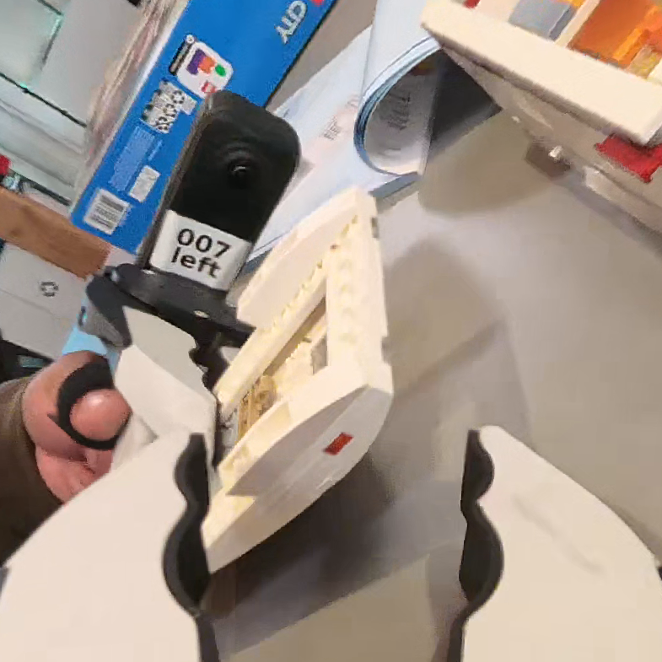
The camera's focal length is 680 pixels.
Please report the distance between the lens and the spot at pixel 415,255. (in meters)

0.292 m

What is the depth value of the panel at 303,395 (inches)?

5.8 in

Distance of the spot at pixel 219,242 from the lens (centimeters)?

32.8 cm

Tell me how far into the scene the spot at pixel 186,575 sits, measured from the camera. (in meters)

0.094 m

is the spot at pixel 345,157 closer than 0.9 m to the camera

yes

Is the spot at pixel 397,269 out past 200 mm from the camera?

yes

